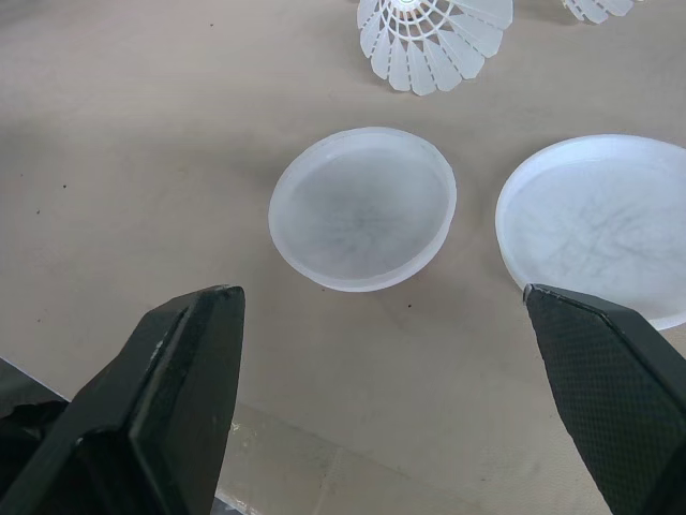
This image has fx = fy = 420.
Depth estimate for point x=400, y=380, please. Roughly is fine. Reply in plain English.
Point x=400, y=380 has a depth from the camera of 12 centimetres.
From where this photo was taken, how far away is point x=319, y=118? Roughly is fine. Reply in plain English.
From the lens, point x=319, y=118 is about 19 centimetres away.
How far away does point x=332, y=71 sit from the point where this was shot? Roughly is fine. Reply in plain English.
Point x=332, y=71 appears at a camera distance of 20 centimetres.
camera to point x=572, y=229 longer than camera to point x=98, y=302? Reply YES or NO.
NO.
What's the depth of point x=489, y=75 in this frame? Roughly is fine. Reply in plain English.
The z-distance from the camera to point x=489, y=75 is 18 centimetres.
